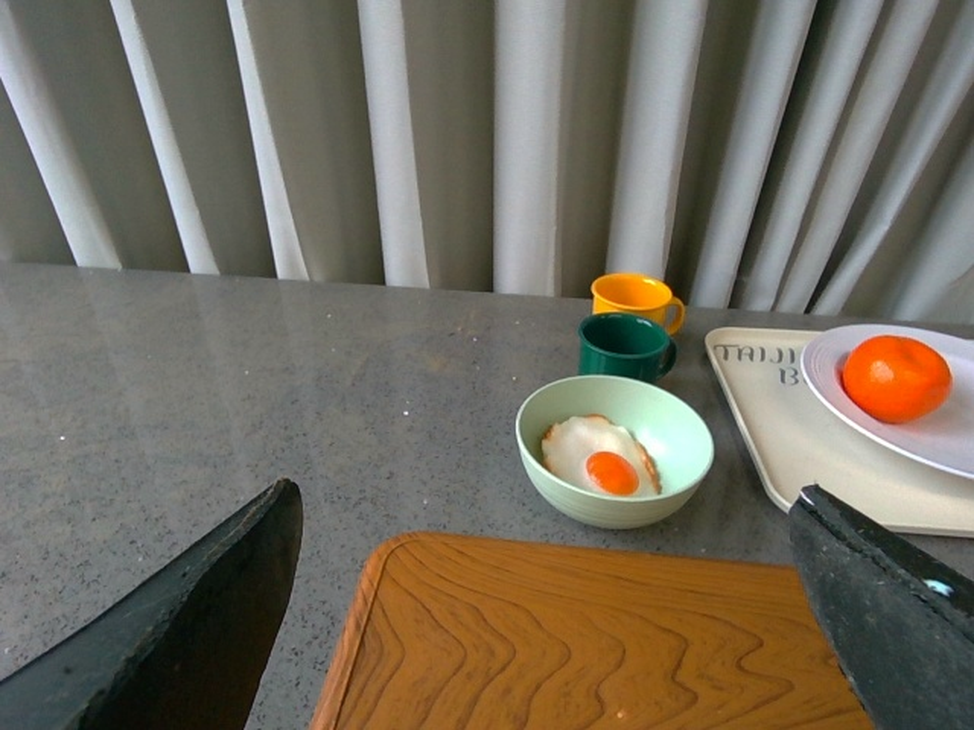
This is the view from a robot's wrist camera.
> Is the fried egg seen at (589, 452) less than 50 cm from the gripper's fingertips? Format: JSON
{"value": true}
